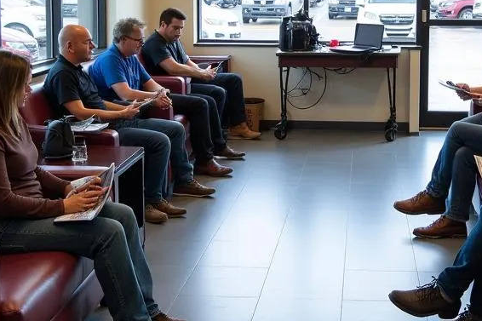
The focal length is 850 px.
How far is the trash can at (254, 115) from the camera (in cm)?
799.2
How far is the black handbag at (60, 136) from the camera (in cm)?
398.8
